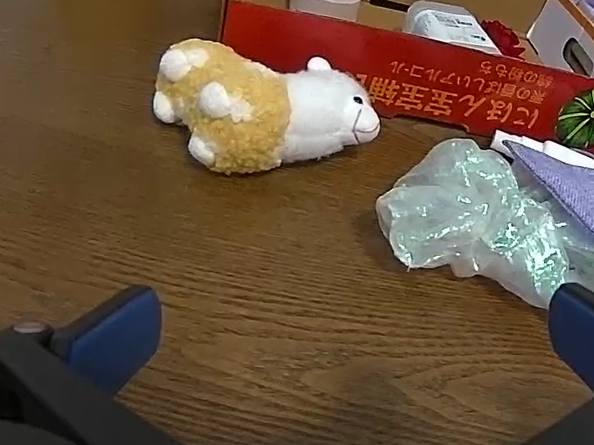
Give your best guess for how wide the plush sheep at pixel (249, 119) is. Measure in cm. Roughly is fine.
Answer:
6 centimeters
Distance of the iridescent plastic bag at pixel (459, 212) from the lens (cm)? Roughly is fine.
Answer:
31 centimeters
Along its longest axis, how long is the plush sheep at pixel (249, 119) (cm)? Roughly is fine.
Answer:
14 centimeters
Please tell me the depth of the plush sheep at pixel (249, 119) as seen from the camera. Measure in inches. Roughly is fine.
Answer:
13 inches
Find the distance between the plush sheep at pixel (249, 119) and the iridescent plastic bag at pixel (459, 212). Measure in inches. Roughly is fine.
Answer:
5 inches
